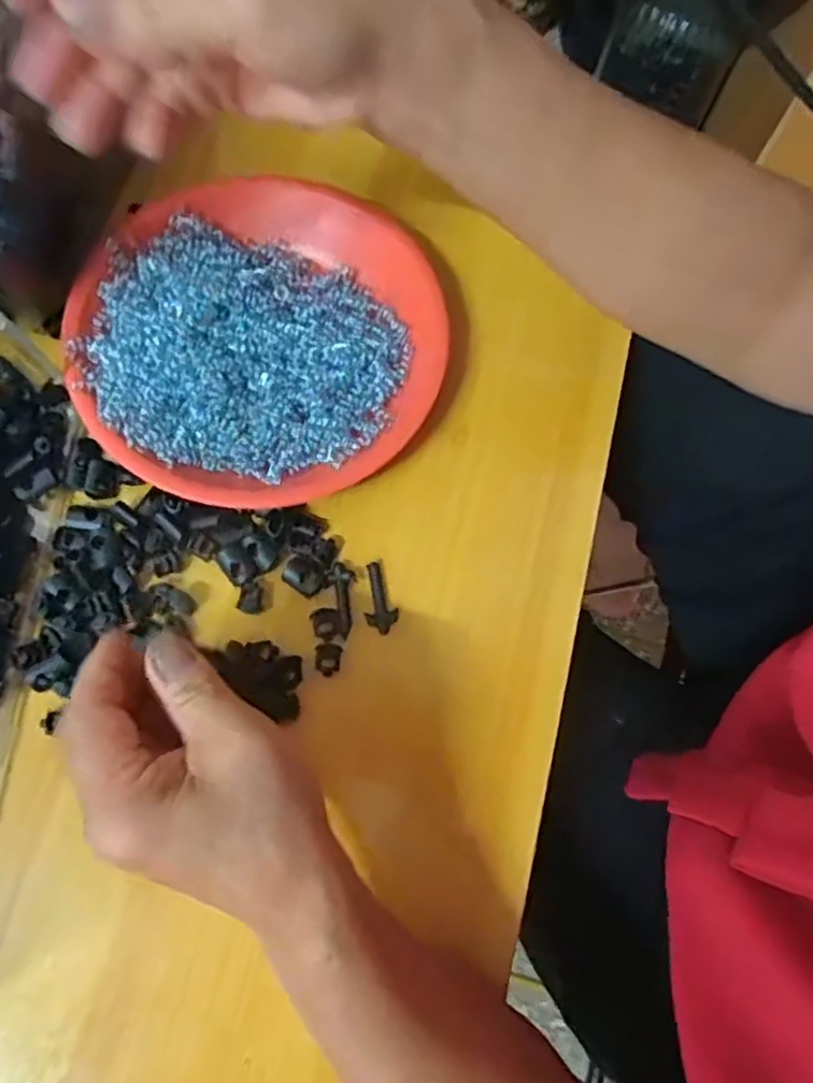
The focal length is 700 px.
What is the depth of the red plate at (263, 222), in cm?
37.2
